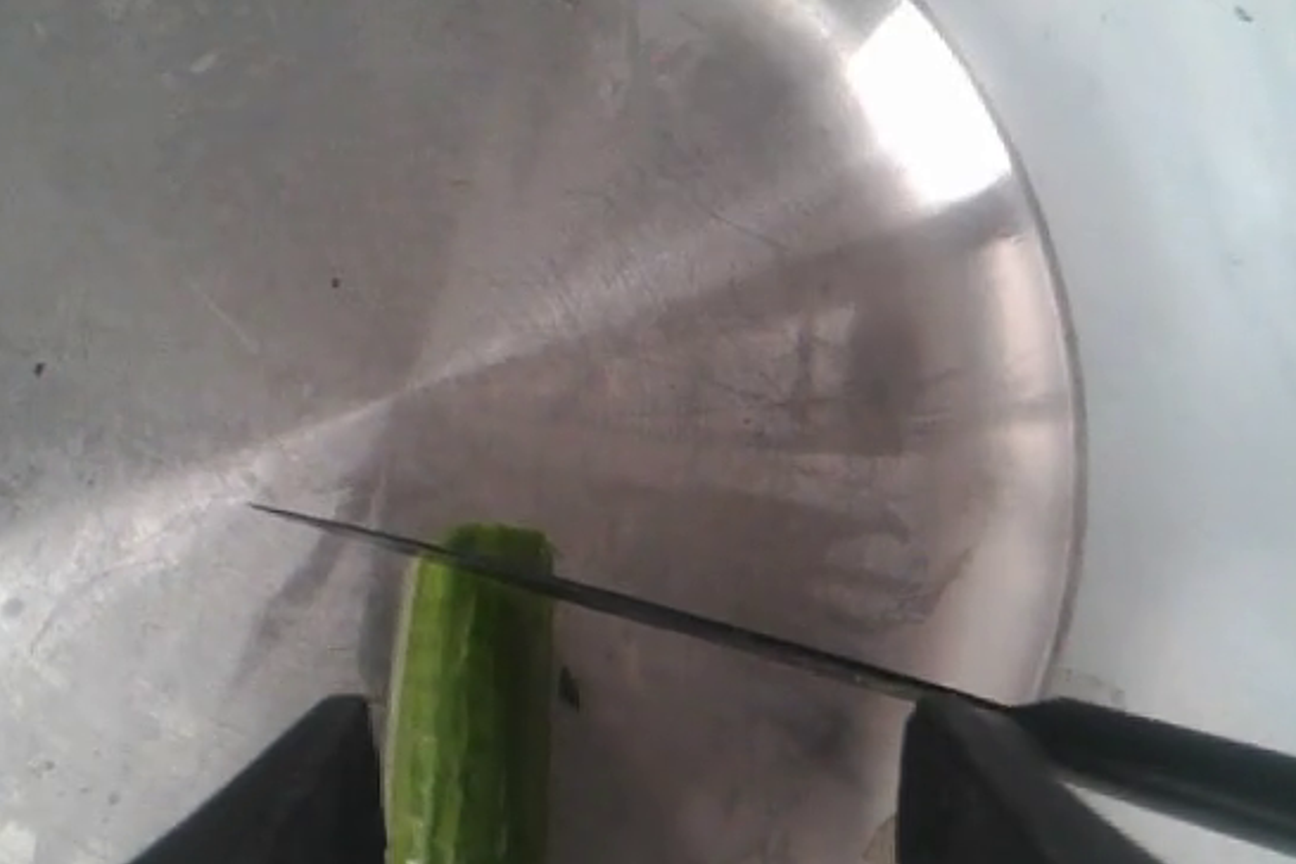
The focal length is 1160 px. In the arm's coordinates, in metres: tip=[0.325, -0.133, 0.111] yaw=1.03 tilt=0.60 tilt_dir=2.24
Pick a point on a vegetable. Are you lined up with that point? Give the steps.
Vegetable: pixel (461, 834)
Going straight down, the gripper lands at: (542, 755)
Offset right in the picture ≈ -0.013 m
Offset up in the picture ≈ -0.010 m
Picture right, in the arm's axes = (cos(yaw), sin(yaw)) = (cos(1.03), sin(1.03)) = (0.515, 0.857)
Picture up, in the arm's axes = (-sin(yaw), cos(yaw)) = (-0.857, 0.515)
Move = offset right × picture right + offset up × picture up = -0.013 × (0.515, 0.857) + (-0.010) × (-0.857, 0.515) = (0.002, -0.016) m
New position = tip + move = (0.325, -0.133) + (0.002, -0.016) = (0.327, -0.149) m
Length of the move = √(0.002² + (-0.016)²) = 0.016 m
Lined up (within 0.02 m)? 0.016 < 0.02, so yes
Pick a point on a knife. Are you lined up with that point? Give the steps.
Knife: pixel (703, 630)
Going straight down, the gripper lands at: (542, 755)
Offset right in the picture ≈ 0.032 m
Offset up in the picture ≈ 0.021 m
Picture right, in the arm's axes = (cos(yaw), sin(yaw)) = (cos(1.03), sin(1.03)) = (0.515, 0.857)
Picture up, in the arm's axes = (-sin(yaw), cos(yaw)) = (-0.857, 0.515)
Move = offset right × picture right + offset up × picture up = 0.032 × (0.515, 0.857) + 0.021 × (-0.857, 0.515) = (-0.002, 0.038) m
New position = tip + move = (0.325, -0.133) + (-0.002, 0.038) = (0.323, -0.095) m
Length of the move = √((-0.002)² + 0.038²) = 0.038 m
Lined up (within 0.02 m)? 0.038 ≥ 0.02, so no
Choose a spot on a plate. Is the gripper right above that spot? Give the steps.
Plate: pixel (656, 264)
Going straight down, the gripper lands at: (542, 755)
Offset right in the picture ≈ 0.023 m
Offset up in the picture ≈ 0.088 m
Picture right, in the arm's axes = (cos(yaw), sin(yaw)) = (cos(1.03), sin(1.03)) = (0.515, 0.857)
Picture up, in the arm's axes = (-sin(yaw), cos(yaw)) = (-0.857, 0.515)
Move = offset right × picture right + offset up × picture up = 0.023 × (0.515, 0.857) + 0.088 × (-0.857, 0.515) = (-0.064, 0.065) m
New position = tip + move = (0.325, -0.133) + (-0.064, 0.065) = (0.261, -0.068) m
Length of the move = √((-0.064)² + 0.065²) = 0.091 m
Lined up (within 0.02 m)? 0.091 ≥ 0.02, so no
